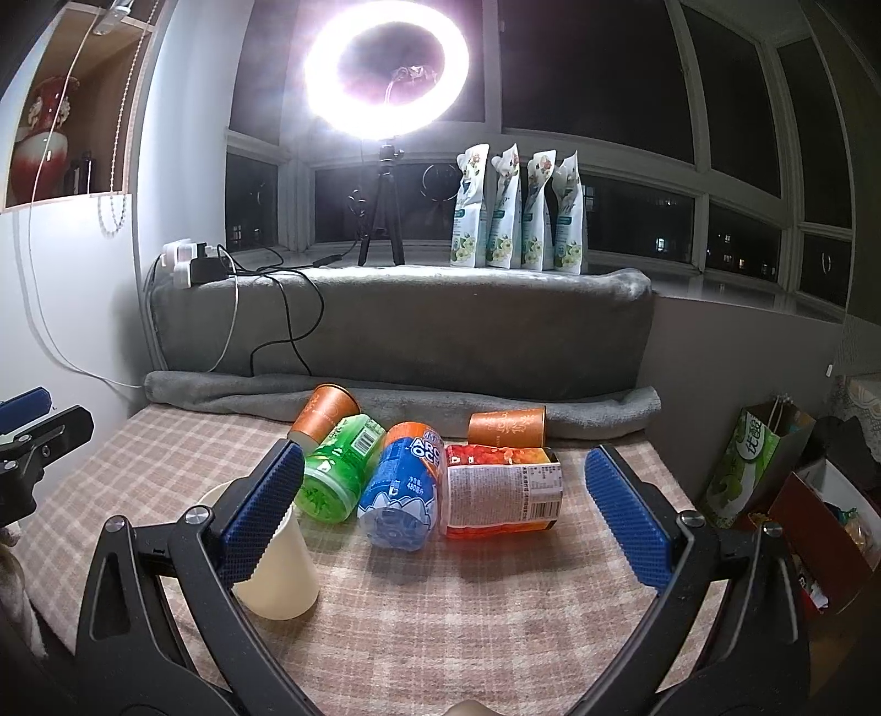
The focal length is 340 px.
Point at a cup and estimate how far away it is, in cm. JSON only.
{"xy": [506, 428], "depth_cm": 35.5}
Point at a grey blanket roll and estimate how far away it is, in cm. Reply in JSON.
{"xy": [264, 396], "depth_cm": 45.0}
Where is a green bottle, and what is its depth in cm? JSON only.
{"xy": [337, 471], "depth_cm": 28.2}
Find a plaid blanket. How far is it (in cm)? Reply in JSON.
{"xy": [515, 622], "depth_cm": 18.6}
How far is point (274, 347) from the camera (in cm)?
46.7
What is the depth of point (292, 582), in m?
0.17
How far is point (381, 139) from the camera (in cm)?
46.1
